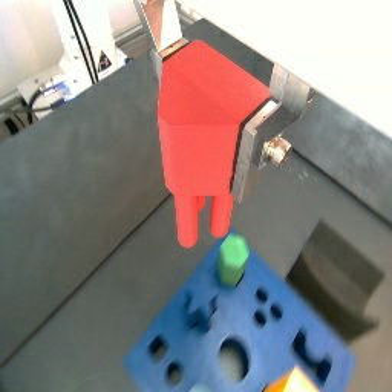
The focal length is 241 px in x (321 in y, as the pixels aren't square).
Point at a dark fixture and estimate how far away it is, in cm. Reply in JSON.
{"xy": [341, 276], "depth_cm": 42.6}
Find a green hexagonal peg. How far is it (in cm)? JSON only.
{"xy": [231, 261], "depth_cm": 33.6}
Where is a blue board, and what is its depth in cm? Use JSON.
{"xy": [245, 330], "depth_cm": 34.2}
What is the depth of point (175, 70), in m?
0.132
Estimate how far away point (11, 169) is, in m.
0.353
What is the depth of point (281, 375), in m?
0.316
